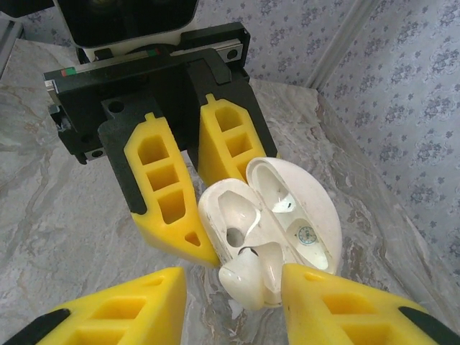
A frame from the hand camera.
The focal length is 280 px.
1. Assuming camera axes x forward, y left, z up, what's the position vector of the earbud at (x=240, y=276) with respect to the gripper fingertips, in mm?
[-10, -2, 5]
